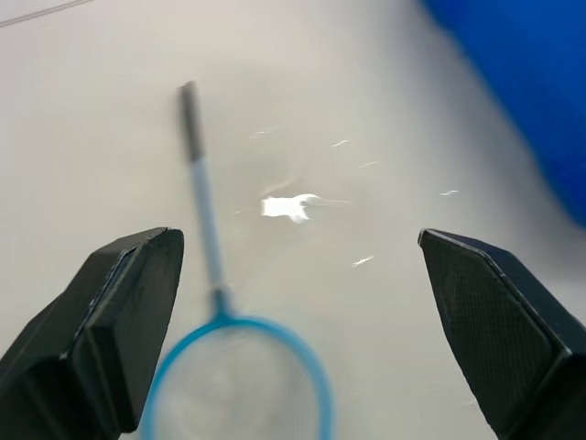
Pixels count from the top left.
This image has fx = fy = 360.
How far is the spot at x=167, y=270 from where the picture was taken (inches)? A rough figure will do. 3 inches
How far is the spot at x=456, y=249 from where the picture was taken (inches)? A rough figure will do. 3 inches
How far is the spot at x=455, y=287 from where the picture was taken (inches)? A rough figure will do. 3 inches
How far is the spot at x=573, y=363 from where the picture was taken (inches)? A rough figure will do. 2 inches
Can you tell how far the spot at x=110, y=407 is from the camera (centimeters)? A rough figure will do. 6 centimeters
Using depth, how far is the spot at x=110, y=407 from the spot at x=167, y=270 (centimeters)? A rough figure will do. 3 centimeters
